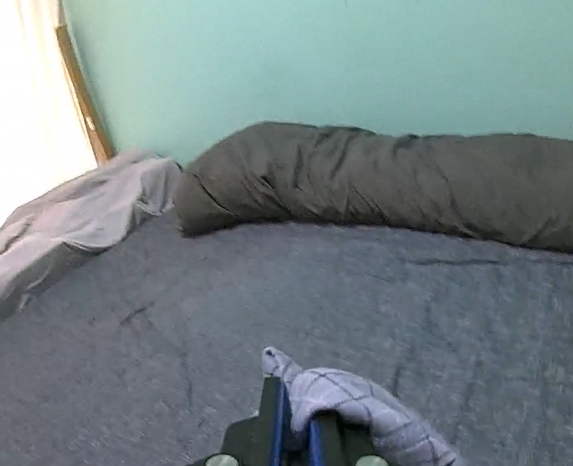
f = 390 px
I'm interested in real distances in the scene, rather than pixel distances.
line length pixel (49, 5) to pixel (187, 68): 98.3 centimeters
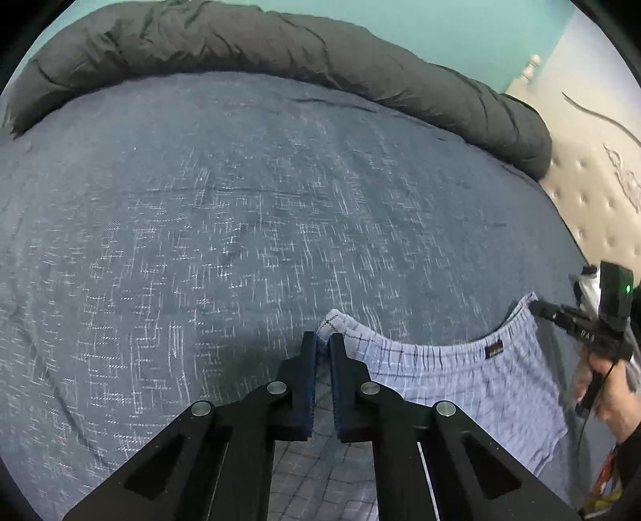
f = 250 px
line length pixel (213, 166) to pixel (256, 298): 14.2 centimeters
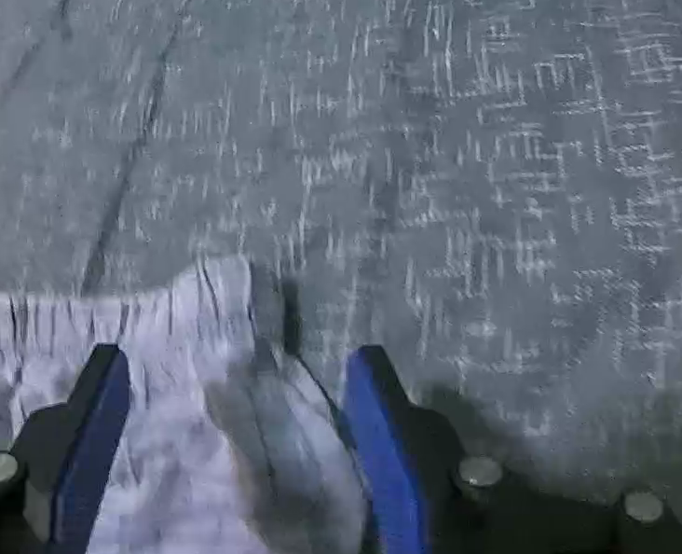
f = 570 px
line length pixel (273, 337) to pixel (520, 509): 10.4 centimeters
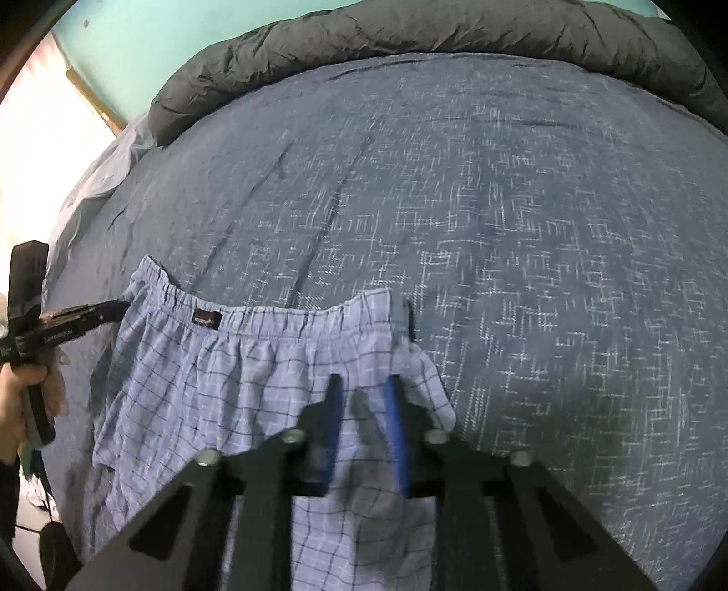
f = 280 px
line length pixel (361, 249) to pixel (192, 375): 16.7 centimeters
